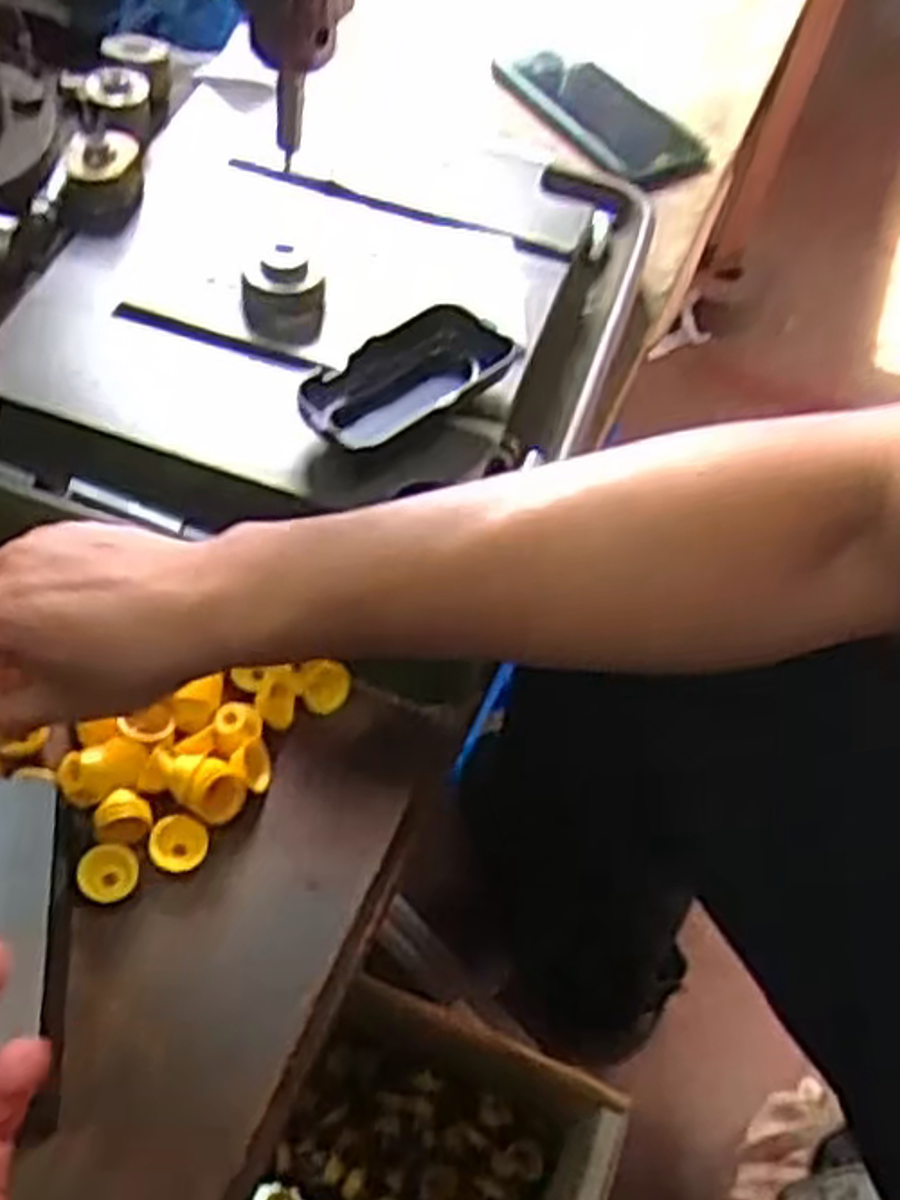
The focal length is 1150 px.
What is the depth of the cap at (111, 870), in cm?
48.4
